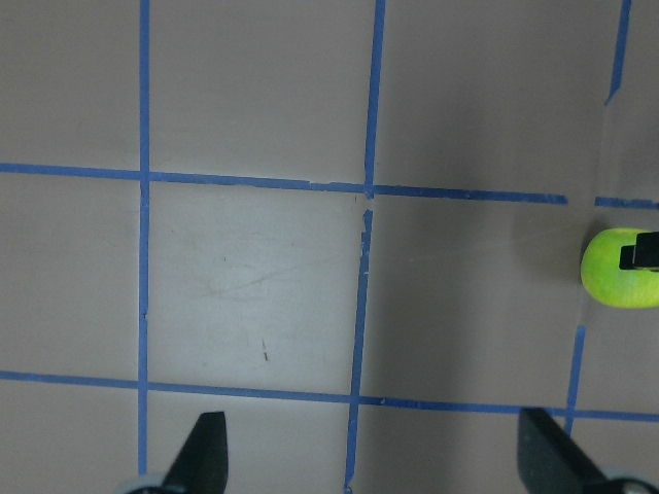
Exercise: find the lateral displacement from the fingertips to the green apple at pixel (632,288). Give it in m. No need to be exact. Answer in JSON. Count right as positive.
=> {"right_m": 0.26}
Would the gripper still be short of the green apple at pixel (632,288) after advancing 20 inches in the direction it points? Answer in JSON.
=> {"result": false}
